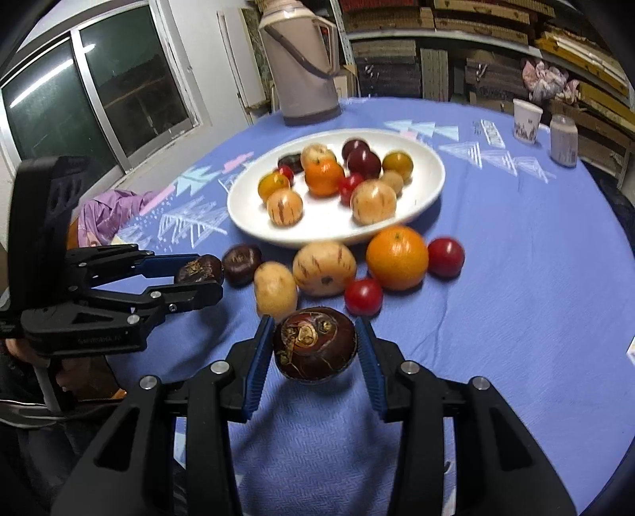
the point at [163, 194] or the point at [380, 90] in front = The point at [163, 194].
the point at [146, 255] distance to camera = 0.166 meters.
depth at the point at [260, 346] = 0.094 meters.
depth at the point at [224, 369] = 0.076 meters.
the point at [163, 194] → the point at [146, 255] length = 0.357 meters.
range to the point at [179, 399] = 0.064 meters.
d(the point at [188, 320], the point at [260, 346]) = 0.146 meters.
